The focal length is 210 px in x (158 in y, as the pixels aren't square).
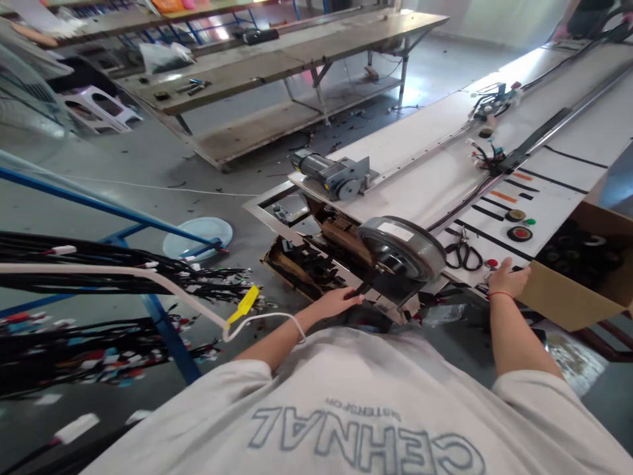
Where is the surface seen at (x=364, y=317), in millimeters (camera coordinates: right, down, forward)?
(296, 644, 1245)

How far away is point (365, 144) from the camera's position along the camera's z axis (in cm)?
81.4

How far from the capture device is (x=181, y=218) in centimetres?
216.8

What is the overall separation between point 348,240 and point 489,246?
50.6 centimetres

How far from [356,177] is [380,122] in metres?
2.025

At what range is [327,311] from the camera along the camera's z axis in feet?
1.435

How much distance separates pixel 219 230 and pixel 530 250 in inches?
74.25

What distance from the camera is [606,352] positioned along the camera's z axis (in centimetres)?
66.4

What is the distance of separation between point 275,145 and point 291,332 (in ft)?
7.945

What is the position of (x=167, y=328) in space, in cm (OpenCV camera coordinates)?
(-53.2, 44.7, 94.6)

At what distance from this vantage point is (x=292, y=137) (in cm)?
230.7

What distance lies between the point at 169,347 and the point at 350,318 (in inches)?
29.99

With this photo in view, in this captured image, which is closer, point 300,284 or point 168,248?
point 300,284

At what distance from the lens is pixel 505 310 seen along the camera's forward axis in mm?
336

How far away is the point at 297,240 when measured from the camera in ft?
2.178

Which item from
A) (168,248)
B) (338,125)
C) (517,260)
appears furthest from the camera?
(338,125)

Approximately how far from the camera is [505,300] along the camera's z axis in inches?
13.95

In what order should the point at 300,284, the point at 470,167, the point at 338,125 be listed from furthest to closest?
the point at 338,125
the point at 300,284
the point at 470,167

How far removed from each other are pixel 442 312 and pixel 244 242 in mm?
1627

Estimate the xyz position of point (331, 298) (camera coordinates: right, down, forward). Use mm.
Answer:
(37, 176, 466)

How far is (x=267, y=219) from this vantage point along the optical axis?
2.448ft

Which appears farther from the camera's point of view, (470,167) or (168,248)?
(168,248)

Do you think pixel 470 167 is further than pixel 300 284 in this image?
No
